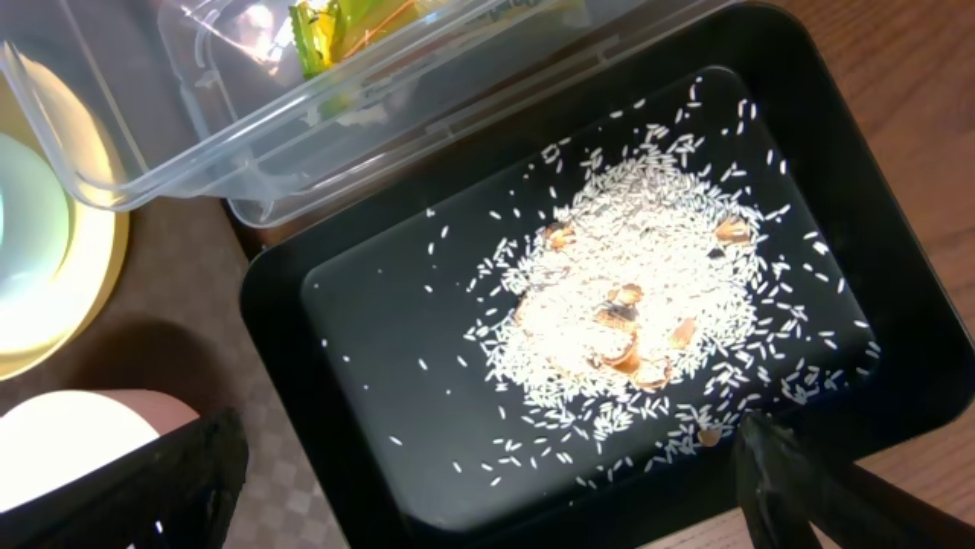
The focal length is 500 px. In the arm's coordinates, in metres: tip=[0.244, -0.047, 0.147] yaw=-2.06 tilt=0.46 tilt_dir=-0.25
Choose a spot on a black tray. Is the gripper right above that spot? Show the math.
Black tray: pixel (366, 359)
Where the gripper would land: (520, 347)
Error right in the picture ≈ -0.082 m
Error up in the picture ≈ -0.008 m
Picture right, in the arm's axes = (cos(yaw), sin(yaw)) = (cos(-2.06), sin(-2.06)) = (-0.470, -0.883)
Picture up, in the arm's axes = (-sin(yaw), cos(yaw)) = (0.883, -0.470)
Move = error right × picture right + error up × picture up = -0.082 × (-0.470, -0.883) + (-0.008) × (0.883, -0.470) = (0.031, 0.076) m
New position = tip + move = (0.244, -0.047) + (0.031, 0.076) = (0.275, 0.029) m
Distance to move = √(0.031² + 0.076²) = 0.082 m
Lined up (within 0.02 m)? 0.082 ≥ 0.02, so no
